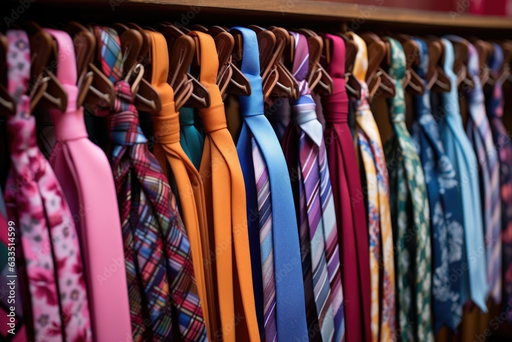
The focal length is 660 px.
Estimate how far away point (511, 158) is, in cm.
156.0
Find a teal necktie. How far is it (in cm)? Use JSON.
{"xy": [467, 187], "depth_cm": 142.2}
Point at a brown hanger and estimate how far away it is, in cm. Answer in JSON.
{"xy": [181, 66], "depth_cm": 112.1}
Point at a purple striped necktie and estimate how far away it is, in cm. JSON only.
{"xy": [486, 173], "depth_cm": 148.4}
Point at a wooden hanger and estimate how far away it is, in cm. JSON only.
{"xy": [42, 69], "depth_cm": 102.1}
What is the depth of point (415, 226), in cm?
133.9
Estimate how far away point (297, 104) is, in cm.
121.6
